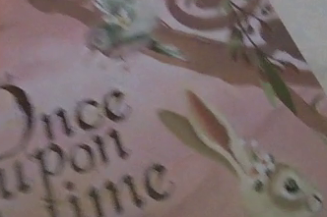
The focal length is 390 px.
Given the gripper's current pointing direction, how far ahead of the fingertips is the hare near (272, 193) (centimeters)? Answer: Around 2.1 centimeters to go.
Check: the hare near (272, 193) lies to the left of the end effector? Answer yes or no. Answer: no
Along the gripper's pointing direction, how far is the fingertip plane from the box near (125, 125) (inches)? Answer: 1.4 inches ahead.
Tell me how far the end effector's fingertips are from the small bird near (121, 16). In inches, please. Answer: Something like 3.0 inches.
